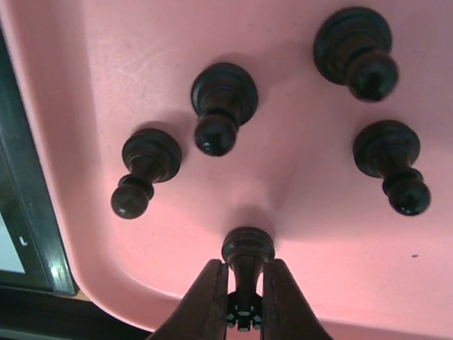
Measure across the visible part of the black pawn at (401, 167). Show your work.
True size ≈ 2.3 cm
Opposite edges: (366, 127), (430, 199)
Apparent size = √((430 - 366)² + (199 - 127)²) = 96 px
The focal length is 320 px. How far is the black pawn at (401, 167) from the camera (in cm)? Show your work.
Depth = focal length × true size / apparent size = 320 × 2.3 / 96 = 7.7 cm
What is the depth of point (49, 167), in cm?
7.9
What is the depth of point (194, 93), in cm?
7.3
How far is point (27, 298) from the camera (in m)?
0.172
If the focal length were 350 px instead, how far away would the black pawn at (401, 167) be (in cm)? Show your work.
Depth = focal length × true size / apparent size = 350 × 2.3 / 96 = 8.4 cm
